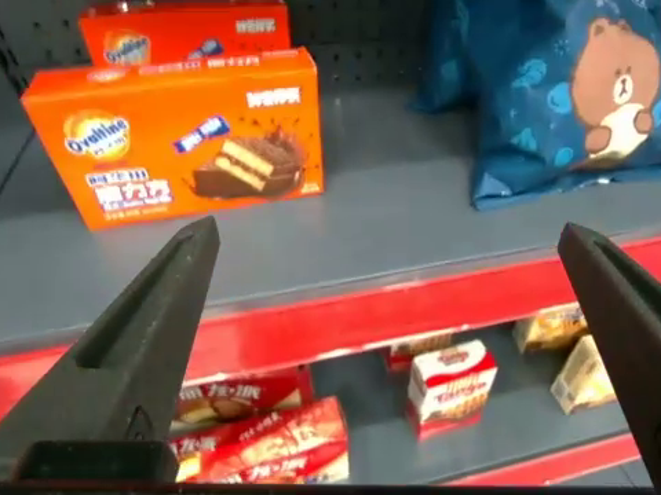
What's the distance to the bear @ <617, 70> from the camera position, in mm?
324 mm
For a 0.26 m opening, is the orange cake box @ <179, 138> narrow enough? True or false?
True
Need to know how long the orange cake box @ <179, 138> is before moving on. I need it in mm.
179 mm
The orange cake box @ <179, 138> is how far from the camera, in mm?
309 mm
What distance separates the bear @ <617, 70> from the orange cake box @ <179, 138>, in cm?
31.3 cm
